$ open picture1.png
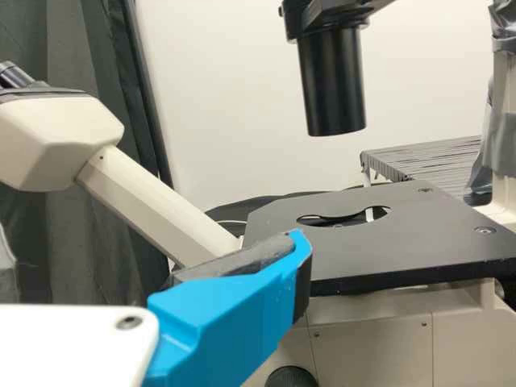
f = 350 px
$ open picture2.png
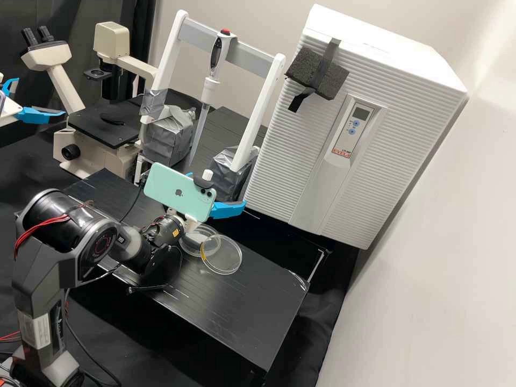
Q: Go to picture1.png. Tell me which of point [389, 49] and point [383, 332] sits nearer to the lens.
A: Point [383, 332].
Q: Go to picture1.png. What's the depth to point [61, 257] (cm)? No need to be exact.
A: 88 cm.
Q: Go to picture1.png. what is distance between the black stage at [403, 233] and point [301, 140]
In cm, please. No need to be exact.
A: 74 cm.
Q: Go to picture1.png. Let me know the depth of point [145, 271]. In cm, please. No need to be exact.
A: 121 cm.
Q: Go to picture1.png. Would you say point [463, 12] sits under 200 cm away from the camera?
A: Yes.
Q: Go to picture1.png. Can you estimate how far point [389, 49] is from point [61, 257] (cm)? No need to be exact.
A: 97 cm.
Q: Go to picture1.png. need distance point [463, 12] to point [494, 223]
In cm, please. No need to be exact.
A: 83 cm.
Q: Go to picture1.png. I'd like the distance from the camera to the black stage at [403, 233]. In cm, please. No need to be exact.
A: 26 cm.
